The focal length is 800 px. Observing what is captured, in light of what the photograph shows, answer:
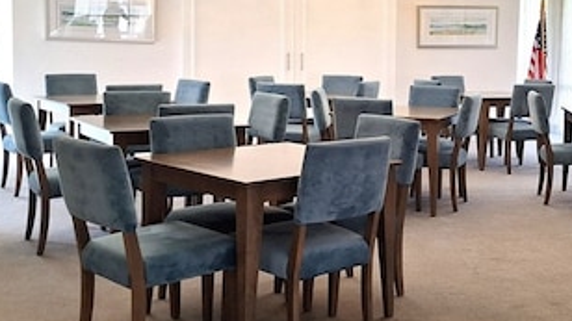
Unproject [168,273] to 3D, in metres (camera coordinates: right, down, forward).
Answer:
(-0.46, 0.45, 3.35)

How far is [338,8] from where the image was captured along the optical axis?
1009 centimetres

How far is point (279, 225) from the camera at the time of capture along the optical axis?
3860 mm

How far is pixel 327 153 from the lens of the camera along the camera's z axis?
332cm

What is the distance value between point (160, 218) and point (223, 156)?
1.39 feet

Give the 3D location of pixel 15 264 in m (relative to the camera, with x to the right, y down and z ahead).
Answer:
(-1.55, 0.60, 5.01)

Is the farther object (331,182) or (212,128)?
(212,128)

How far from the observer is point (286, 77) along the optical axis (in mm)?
10116

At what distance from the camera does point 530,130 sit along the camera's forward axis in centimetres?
771

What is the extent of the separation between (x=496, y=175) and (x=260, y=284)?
4.08m

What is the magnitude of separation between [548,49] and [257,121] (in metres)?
7.08

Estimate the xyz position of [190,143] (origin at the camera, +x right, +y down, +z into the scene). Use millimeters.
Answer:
(-507, -94, 4455)

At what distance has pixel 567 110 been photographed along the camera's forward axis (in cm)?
662

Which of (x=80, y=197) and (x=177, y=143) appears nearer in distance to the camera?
(x=80, y=197)

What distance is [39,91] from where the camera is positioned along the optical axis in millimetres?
9484

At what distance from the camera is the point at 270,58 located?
9998mm

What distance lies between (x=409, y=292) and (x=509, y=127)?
12.6 ft

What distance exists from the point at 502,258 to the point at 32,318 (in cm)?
267

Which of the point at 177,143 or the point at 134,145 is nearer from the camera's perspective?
the point at 177,143

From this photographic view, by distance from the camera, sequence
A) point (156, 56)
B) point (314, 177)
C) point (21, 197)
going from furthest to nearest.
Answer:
point (156, 56), point (21, 197), point (314, 177)

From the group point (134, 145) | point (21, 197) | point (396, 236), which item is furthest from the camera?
point (21, 197)

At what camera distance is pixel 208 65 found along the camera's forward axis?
9837 millimetres

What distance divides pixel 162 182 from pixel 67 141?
1.86 ft
